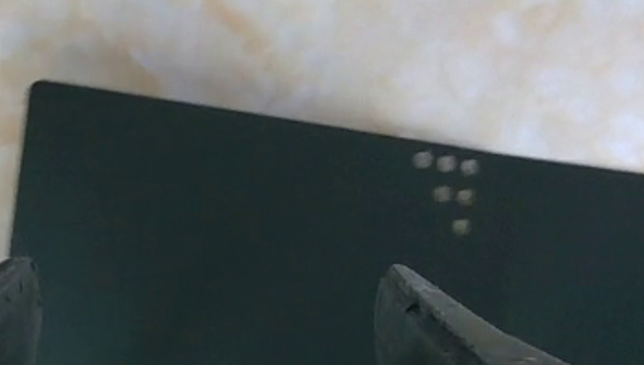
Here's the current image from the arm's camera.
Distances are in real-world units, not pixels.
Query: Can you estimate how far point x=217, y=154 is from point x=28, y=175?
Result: 8.8 centimeters
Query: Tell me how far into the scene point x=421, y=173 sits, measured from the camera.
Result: 40.7 centimeters
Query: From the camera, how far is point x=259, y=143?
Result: 38.0 centimeters
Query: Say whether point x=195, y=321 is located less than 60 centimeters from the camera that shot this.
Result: Yep
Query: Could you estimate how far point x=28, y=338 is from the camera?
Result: 14.0 centimeters
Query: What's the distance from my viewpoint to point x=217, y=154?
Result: 37.3 centimeters
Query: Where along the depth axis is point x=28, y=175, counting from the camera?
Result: 34.2 centimeters
